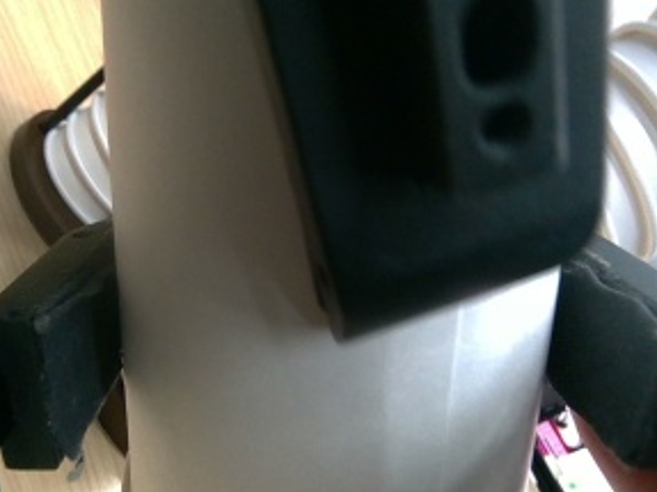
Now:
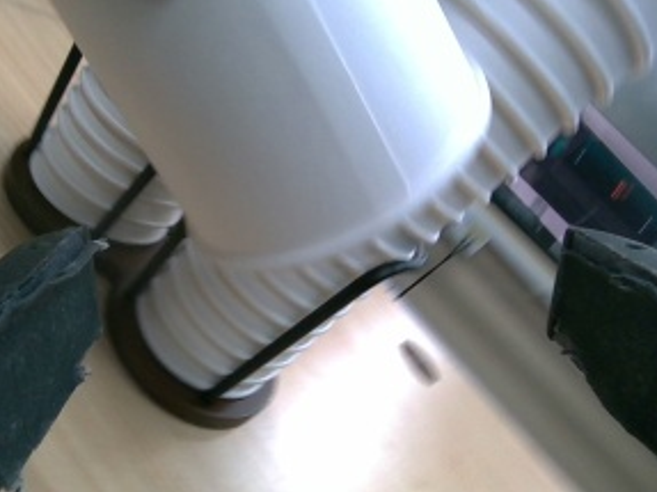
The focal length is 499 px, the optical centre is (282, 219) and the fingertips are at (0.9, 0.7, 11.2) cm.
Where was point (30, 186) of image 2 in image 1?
[39, 161]
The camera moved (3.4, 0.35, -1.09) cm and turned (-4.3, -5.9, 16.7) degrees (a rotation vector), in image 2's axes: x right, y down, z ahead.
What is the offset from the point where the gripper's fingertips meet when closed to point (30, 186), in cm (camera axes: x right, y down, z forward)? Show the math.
Match in image 1: (39, 161)
Lens distortion: small
Without the rotation = (39, 161) rotated by (4.3, 5.9, -16.7) degrees = (87, 189)
Parallax in x = 87 - 30 = 57 px
Pixels from centre = 87 - 282 = -195 px
Depth = (focal length * move right - pixels from centre * move ahead) / parallax = (499 * 3.4 - (-195) * (-1.09)) / 57 = (1696.6 - 212.55) / 57 = 1484.05 / 57 = 26.0 cm
Right of the camera = (x - centre x) * depth / focal length = (30 - 282) * 26.0 / 499 = -13.1 cm
Down from the camera = (y - centre y) * depth / focal length = (186 - 219) * 26.0 / 499 = -1.7 cm
From the fingertips = (right, down, depth) - fingertips = (-13.1, -1.7, 26.0) - (0.9, 0.7, 11.2) = (-14.0, -2.4, 14.8) cm
Would closing now pinch that exact spot? no
